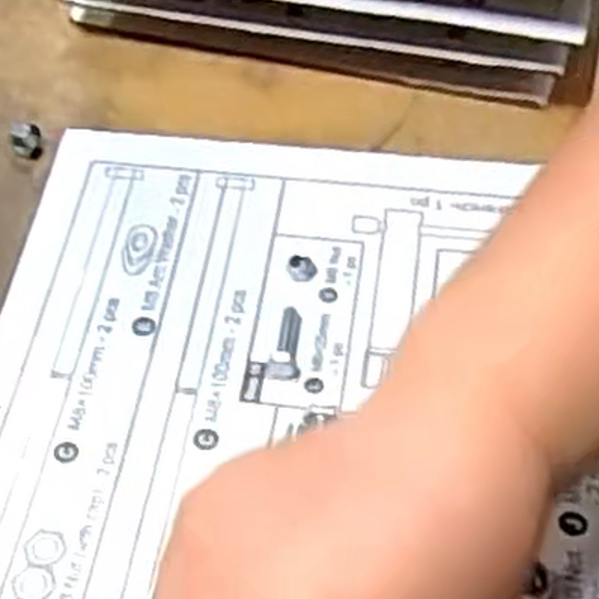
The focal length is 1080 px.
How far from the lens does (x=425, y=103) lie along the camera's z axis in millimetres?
512

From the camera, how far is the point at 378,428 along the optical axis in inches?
10.62

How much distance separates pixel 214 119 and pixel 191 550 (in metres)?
0.290

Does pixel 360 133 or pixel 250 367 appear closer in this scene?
pixel 250 367

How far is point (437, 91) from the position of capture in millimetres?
518

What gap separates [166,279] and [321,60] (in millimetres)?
157

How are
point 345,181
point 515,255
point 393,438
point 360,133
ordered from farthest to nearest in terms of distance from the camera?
point 360,133 > point 345,181 > point 515,255 > point 393,438

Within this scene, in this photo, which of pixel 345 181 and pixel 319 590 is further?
pixel 345 181

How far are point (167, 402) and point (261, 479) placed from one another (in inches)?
5.25

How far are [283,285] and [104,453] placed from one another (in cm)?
9.8

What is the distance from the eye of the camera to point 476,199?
0.445 metres

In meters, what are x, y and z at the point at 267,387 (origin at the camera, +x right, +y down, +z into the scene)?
(-0.012, 0.032, 0.392)

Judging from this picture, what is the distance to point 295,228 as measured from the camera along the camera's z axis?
1.444ft

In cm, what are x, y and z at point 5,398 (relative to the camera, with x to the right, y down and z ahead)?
(-10.8, 3.6, 38.9)

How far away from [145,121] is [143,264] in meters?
0.101

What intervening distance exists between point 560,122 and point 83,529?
28.5 centimetres

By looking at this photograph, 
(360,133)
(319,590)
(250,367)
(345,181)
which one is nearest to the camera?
(319,590)

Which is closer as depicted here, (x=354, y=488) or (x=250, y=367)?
(x=354, y=488)

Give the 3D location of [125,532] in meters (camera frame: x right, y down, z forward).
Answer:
(-0.058, 0.078, 0.354)

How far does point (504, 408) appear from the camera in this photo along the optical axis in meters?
0.262

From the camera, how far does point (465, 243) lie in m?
0.432

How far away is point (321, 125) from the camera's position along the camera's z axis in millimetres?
508

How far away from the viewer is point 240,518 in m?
0.248
